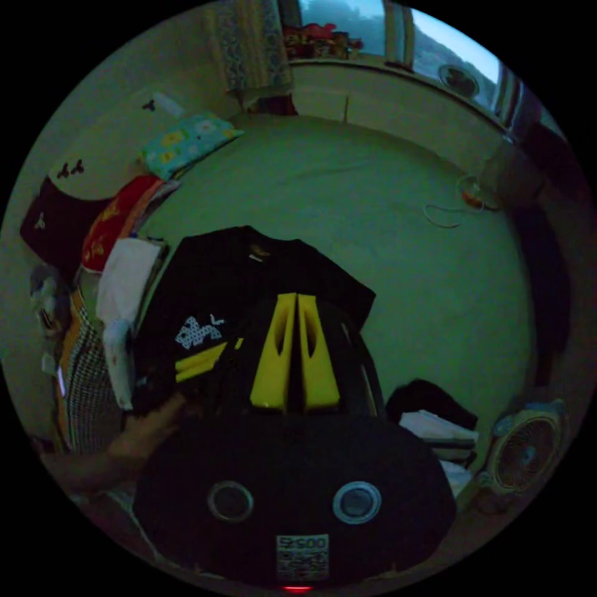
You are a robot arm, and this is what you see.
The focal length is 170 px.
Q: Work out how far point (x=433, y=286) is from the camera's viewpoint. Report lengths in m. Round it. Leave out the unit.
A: 0.56
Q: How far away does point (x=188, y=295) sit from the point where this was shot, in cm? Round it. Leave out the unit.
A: 61
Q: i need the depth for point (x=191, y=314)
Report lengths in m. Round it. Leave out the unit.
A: 0.59
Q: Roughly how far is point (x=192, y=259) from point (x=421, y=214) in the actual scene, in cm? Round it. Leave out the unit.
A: 109
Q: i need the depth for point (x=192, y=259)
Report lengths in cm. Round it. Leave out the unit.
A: 64
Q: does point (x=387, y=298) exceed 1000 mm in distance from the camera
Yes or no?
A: no
